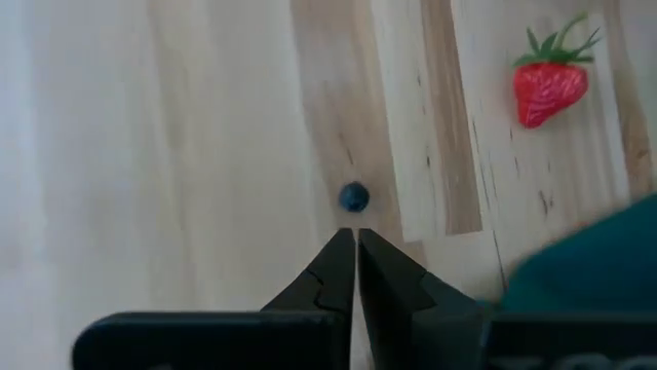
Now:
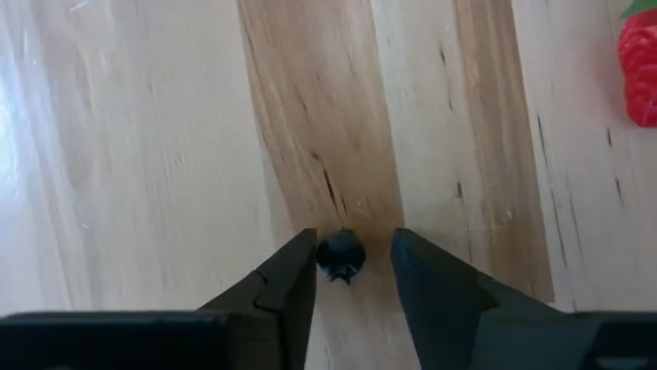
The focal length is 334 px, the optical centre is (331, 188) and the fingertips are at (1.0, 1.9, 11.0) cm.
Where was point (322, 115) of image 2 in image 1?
[346, 111]
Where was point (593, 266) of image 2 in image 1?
[504, 210]
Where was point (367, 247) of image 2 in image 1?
[371, 193]
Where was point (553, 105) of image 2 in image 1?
[481, 113]
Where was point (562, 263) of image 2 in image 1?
[487, 208]
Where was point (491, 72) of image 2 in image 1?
[446, 92]
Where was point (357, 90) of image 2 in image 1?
[367, 98]
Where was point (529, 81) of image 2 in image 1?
[467, 99]
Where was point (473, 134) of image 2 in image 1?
[436, 125]
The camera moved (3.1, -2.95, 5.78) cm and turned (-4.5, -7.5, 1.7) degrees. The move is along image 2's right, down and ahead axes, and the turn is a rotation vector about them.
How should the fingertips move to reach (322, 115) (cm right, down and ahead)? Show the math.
In image 1: (346, 111)
Lens distortion: small
Without the rotation = (346, 111) rotated by (4.5, 7.5, -1.7) degrees = (388, 80)
Shift in x = 388 - 322 = 66 px
Pixels from centre = 388 - 331 = 57 px
Depth = (focal length * move right - pixels from centre * move ahead) / shift = (334 * 3.1 - 57 * 5.78) / 66 = (1035.4 - 329.46) / 66 = 705.94 / 66 = 10.7 cm
Right of the camera = (x - centre x) * depth / focal length = (322 - 331) * 10.7 / 334 = -0.3 cm
Down from the camera = (y - centre y) * depth / focal length = (115 - 188) * 10.7 / 334 = -2.3 cm
From the fingertips = (right, down, depth) - fingertips = (-0.3, -2.3, 10.7) - (1.0, 1.9, 11.0) = (-1.3, -4.2, -0.3) cm
Would the fingertips close on that exact spot? no
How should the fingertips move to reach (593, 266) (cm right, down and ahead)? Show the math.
In image 1: (504, 210)
Lens distortion: small
Without the rotation = (504, 210) rotated by (4.5, 7.5, -1.7) degrees = (564, 178)
Shift in y = 178 - 266 = -88 px
Pixels from centre = 178 - 188 = -10 px
Depth = (focal length * move down - pixels from centre * move ahead) / shift = (334 * (-2.95) - (-10) * 5.78) / (-88) = (-985.3 - (-57.8)) / (-88) = -927.5 / (-88) = 10.5 cm
Right of the camera: about 8.4 cm
Down from the camera: about 2.5 cm
From the fingertips = (right, down, depth) - fingertips = (8.4, 2.5, 10.5) - (1.0, 1.9, 11.0) = (7.4, 0.6, -0.5) cm
Would the fingertips close on that exact spot? no
